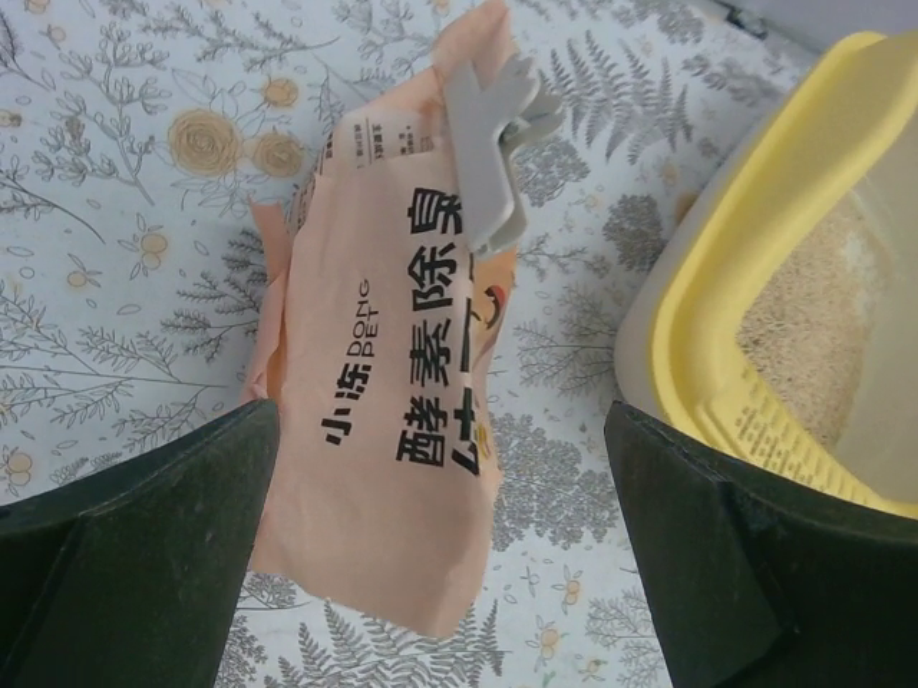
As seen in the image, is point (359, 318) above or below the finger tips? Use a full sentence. Point (359, 318) appears above the finger tips in the image.
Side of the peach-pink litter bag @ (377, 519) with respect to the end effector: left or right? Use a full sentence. In this image, the peach-pink litter bag @ (377, 519) sits on the gripper's left.
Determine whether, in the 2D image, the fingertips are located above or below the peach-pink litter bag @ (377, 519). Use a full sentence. The fingertips appear above the peach-pink litter bag @ (377, 519) in the 2D image.
